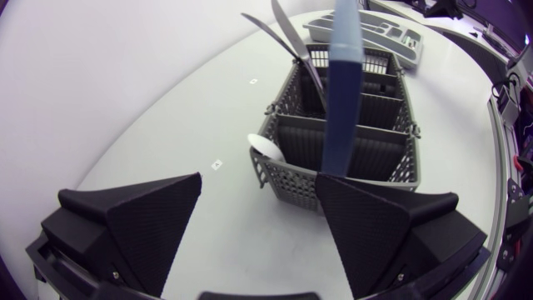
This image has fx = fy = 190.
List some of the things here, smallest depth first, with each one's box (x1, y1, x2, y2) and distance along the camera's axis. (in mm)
- blue plastic utensil: [321, 0, 364, 177]; 70 mm
- gray plastic cutlery basket: [250, 44, 420, 211]; 159 mm
- white plastic spoon: [247, 134, 286, 162]; 161 mm
- gray cutlery tray: [303, 11, 423, 68]; 442 mm

